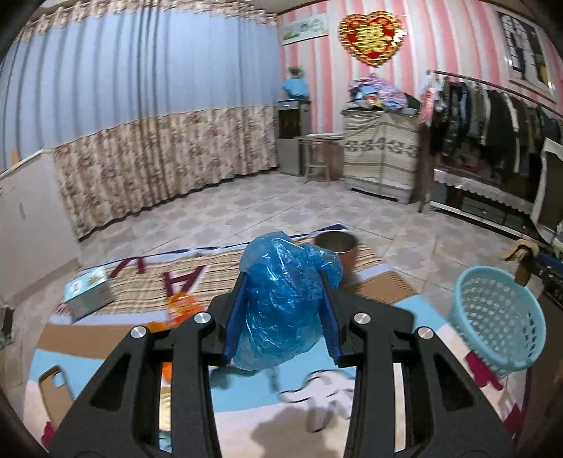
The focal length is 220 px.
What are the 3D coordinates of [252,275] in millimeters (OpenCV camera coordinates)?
(-15, 25, 106)

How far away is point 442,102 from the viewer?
4.044ft

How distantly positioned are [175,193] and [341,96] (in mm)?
2289

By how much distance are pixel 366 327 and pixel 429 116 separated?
1.991 meters

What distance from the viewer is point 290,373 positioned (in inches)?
8.27

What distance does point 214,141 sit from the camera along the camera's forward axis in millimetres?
2372

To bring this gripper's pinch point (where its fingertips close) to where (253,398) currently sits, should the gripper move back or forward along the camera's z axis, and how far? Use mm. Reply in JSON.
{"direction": "forward", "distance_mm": 50}

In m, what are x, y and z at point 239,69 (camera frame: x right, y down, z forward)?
(-0.521, -1.936, 2.194)

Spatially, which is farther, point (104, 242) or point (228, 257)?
point (104, 242)

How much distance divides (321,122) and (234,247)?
2.644m

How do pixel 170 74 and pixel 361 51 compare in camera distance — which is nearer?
pixel 170 74

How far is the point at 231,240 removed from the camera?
4.649ft

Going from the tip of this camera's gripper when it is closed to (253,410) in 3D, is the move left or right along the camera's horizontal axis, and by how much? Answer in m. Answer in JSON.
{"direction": "left", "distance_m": 0.030}

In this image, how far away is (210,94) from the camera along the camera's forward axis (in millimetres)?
2092

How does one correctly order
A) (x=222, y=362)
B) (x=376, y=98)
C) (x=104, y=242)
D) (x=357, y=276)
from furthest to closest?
(x=376, y=98) → (x=104, y=242) → (x=357, y=276) → (x=222, y=362)

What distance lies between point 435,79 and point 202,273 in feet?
7.230

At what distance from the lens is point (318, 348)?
240 millimetres

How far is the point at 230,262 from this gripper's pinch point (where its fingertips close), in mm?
301

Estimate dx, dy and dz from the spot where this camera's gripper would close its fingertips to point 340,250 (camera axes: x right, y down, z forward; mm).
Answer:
(101, 11, 234)

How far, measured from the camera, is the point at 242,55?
2127mm

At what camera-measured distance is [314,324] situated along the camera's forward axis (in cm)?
10.2

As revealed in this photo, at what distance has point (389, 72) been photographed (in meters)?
1.752

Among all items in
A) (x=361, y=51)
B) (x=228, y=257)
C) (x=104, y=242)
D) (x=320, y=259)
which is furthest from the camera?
(x=361, y=51)

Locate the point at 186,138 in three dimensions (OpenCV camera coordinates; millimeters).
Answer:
(-1042, -941, 2106)

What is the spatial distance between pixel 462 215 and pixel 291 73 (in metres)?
2.690

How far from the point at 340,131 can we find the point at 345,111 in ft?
1.985

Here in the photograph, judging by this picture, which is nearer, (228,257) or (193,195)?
(228,257)
